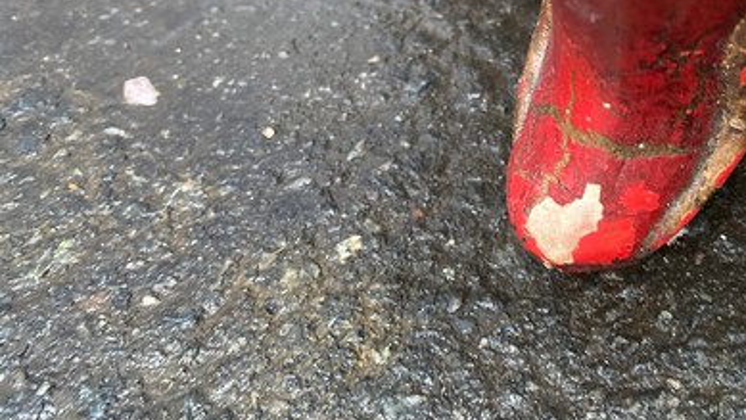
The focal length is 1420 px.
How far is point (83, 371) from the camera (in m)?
0.254
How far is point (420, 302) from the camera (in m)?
0.257
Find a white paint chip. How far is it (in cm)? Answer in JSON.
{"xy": [564, 225], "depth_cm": 24.7}
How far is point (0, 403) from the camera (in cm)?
25.1
